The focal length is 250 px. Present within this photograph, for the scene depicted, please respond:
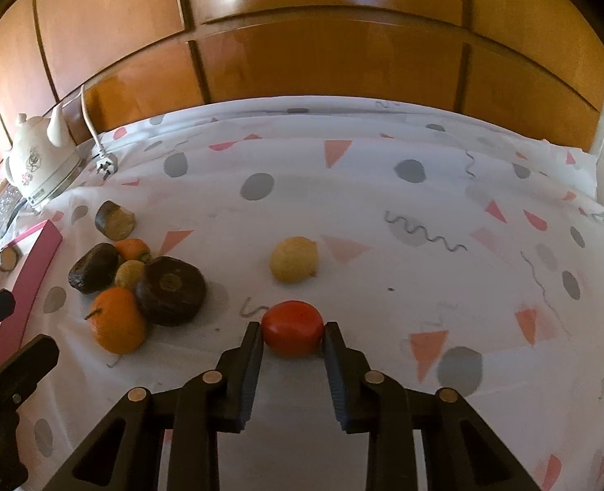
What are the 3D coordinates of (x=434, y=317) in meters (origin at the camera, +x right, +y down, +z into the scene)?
(0.077, 0.040, 0.127)

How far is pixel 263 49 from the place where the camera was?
271 millimetres

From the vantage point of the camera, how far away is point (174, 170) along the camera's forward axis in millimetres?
232

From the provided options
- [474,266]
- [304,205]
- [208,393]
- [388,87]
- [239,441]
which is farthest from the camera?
[388,87]

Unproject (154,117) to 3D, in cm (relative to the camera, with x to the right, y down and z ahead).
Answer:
(-23.3, -21.1, 31.6)

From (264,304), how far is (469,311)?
12.6 centimetres

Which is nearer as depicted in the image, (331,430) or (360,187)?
(331,430)

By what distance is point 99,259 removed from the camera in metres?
0.136

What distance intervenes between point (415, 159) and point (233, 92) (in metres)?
0.281

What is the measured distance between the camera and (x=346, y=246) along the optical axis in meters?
0.166

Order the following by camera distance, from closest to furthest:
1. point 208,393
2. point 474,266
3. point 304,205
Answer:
1. point 208,393
2. point 474,266
3. point 304,205

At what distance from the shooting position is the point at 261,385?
109 mm

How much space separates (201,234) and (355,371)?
0.149 metres

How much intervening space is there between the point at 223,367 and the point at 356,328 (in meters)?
0.074

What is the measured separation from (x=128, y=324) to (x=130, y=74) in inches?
16.88

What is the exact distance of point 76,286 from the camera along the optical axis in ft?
0.423

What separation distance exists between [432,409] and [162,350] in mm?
137

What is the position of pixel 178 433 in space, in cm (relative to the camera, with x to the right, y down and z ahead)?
(-3.2, 4.9, 4.7)

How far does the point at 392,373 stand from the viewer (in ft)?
0.358

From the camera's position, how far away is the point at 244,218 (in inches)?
7.42

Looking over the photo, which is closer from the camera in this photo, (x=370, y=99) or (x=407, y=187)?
(x=407, y=187)

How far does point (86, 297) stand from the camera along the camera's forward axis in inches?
5.52
